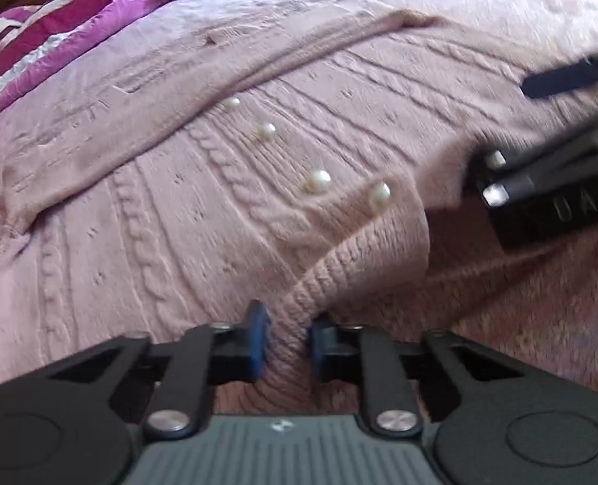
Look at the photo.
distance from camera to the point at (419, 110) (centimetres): 24
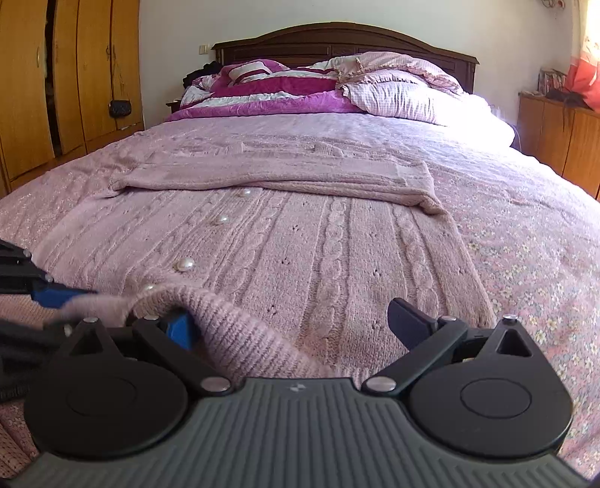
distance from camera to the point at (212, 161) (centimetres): 41
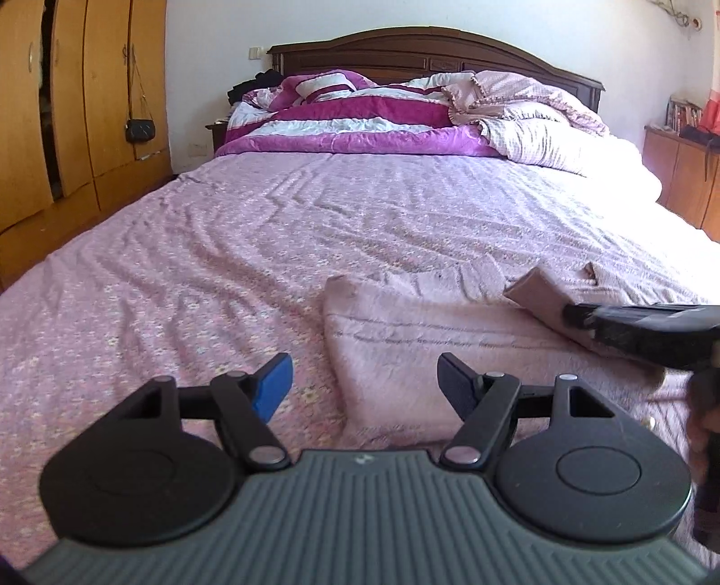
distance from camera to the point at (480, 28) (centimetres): 156
